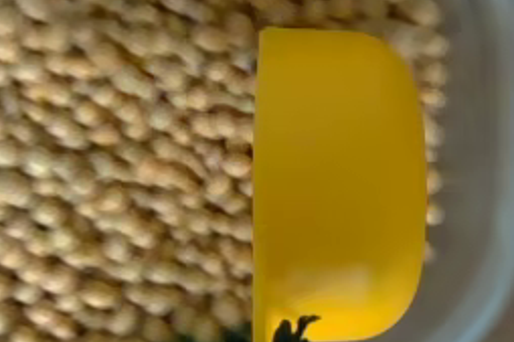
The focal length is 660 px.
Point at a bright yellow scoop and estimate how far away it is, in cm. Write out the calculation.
Location: (338, 173)
Endpoints: (339, 31), (339, 340)
Apparent size = 340 - 31 = 309 px
Actual size ~ 5.7 cm
Distance from the camera = focal length * actual size / apparent size = 660 * 5.7 / 309 = 12.2 cm
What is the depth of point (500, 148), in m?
0.151
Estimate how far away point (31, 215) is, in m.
0.144
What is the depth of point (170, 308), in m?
0.160
